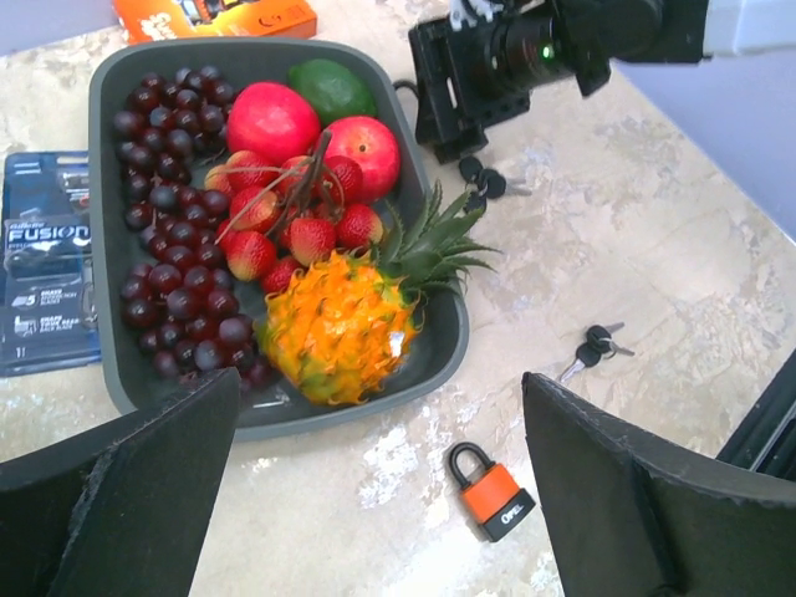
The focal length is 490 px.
fingertip plane to the keys at (592, 353): 18.7 cm
end effector lateral offset to the keys at (592, 353): right: 18.6 cm
the orange padlock at (496, 494) left or right of hand: right
the blue razor pack at (44, 292) offset from the gripper tips along pointing direction: 17.3 cm
the blue razor pack at (44, 292) left-right relation to gripper: left
the orange padlock at (496, 494) ahead of fingertips along the gripper's axis: 5.5 cm
